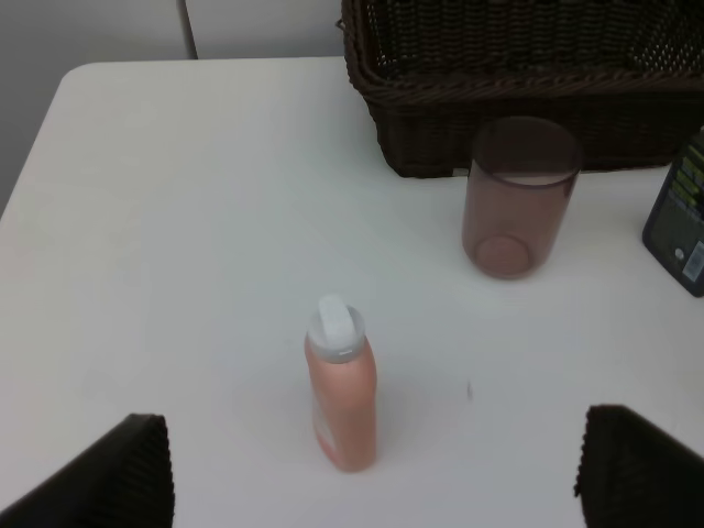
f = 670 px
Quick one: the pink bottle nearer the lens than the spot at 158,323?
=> Yes.
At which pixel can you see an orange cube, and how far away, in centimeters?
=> I don't see an orange cube.
